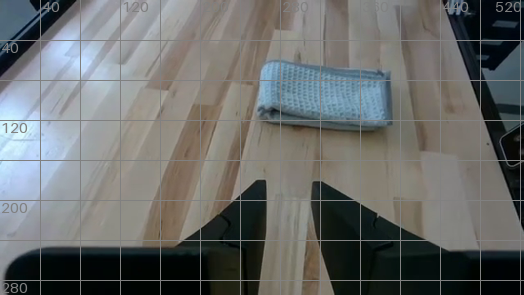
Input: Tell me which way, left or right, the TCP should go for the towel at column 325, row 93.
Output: right
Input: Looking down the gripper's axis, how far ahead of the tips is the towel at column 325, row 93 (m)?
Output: 0.32
